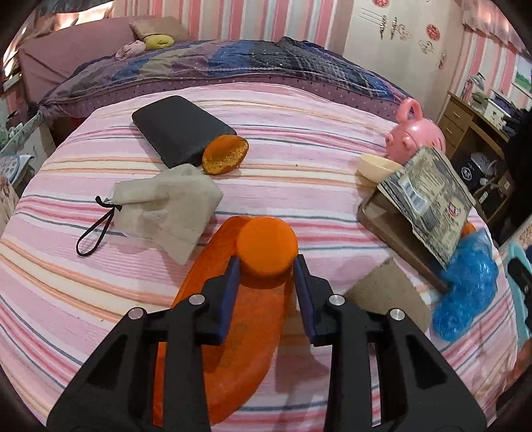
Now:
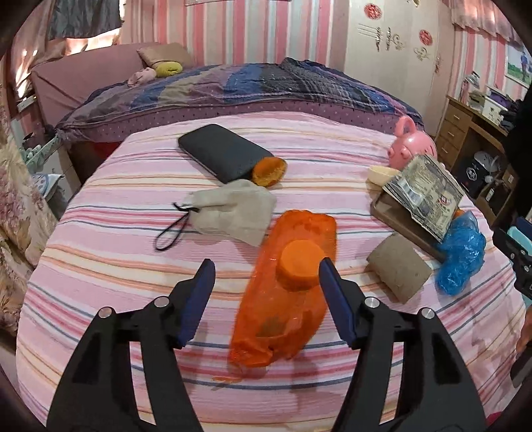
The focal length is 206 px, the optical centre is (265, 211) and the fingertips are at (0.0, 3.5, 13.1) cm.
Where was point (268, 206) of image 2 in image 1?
[207, 205]
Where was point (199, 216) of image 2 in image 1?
[121, 215]
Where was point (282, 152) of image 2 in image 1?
[250, 130]
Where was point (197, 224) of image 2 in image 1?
[119, 225]
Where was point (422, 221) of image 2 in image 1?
[424, 237]
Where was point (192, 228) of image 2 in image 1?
[117, 229]
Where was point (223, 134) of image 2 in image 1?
[182, 107]
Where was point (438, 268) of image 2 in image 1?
[437, 300]
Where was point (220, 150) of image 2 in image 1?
[172, 126]
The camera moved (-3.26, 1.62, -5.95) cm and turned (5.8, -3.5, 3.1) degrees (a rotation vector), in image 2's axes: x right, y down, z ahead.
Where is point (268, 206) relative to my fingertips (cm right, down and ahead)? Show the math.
Match in image 1: (207, 205)
Lens distortion: small
Corrected for the turn = (207, 205) rotated by (-5.8, 3.5, -3.1) degrees = (221, 229)
Parallax in x = 221 − 268 = -47 px
Pixels from centre = 221 − 265 = -44 px
Depth = (focal length × move right − pixels from centre × move ahead) ÷ parallax = (206 × (-3.26) − (-44) × (-5.95)) ÷ (-47) = (-671.56 − 261.8) ÷ (-47) = -933.36 ÷ (-47) = 19.9 cm
Right of the camera = (x − centre x) × depth ÷ focal length = (268 − 265) × 19.9 ÷ 206 = 0.3 cm
Down from the camera = (y − centre y) × depth ÷ focal length = (206 − 211) × 19.9 ÷ 206 = -0.5 cm
From the fingertips = (right, down, depth) − fingertips = (0.3, -0.5, 19.9) − (0.0, 3.5, 13.1) = (0.3, -4.0, 6.8) cm
Between the fingers? no
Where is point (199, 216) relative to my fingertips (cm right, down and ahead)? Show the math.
Match in image 1: (121, 215)
Lens distortion: too large to triangulate
Estimated depth ≈ 18.2 cm
Right of the camera ≈ -6.1 cm
Down from the camera ≈ 0.5 cm
From the fingertips = (right, down, depth) − fingertips = (-6.1, 0.5, 18.2) − (0.0, 3.5, 13.1) = (-6.1, -3.0, 5.1) cm
Between the fingers? no
